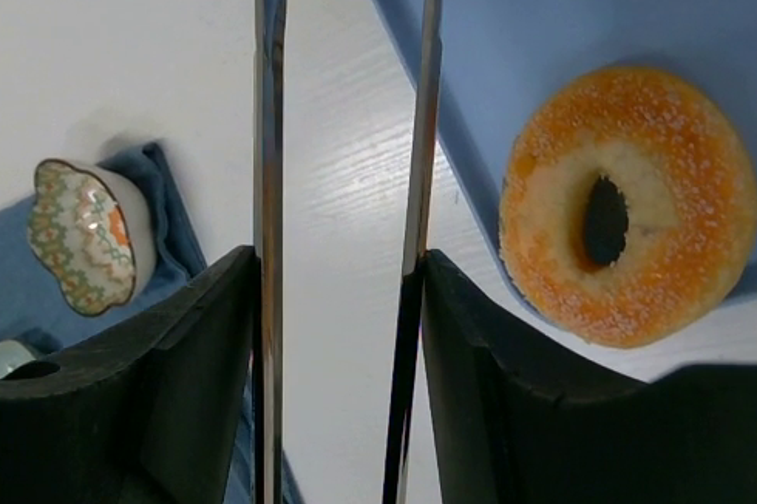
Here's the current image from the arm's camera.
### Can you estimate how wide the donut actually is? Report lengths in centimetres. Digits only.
9.1

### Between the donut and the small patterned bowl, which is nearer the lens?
donut

